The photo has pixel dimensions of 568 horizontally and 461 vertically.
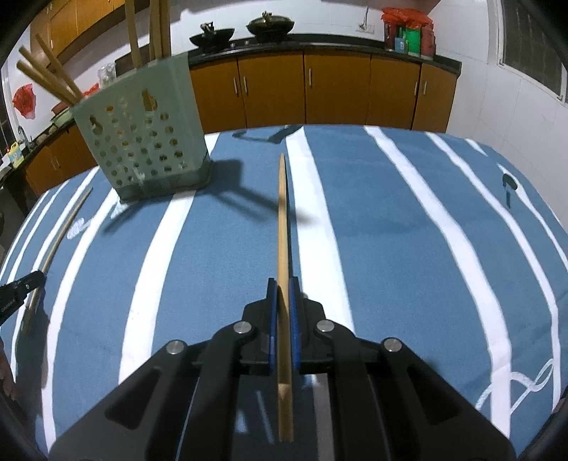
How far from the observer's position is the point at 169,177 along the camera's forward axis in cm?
21.0

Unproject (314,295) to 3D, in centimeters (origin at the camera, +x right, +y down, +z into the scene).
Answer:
(2.1, 4.2, 13.8)

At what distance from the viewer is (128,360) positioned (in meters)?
0.10

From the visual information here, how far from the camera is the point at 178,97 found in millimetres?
147

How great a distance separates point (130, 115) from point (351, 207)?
0.746 ft

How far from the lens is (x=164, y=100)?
0.14 m

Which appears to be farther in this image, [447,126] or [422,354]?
[447,126]

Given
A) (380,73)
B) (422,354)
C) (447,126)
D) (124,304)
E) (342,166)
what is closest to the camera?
(422,354)

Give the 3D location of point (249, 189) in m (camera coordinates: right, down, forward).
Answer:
(-0.033, -0.042, 0.216)

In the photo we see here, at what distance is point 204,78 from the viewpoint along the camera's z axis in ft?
3.30

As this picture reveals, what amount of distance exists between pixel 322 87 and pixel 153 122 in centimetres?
127.8

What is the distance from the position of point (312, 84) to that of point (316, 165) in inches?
46.61

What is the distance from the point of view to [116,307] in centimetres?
13.2

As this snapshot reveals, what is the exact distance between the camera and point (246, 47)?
935 mm

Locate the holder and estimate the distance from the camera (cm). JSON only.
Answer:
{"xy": [145, 138], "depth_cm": 16.9}

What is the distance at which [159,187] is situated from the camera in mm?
217

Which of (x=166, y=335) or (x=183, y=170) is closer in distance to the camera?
(x=166, y=335)

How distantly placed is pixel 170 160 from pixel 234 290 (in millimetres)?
149
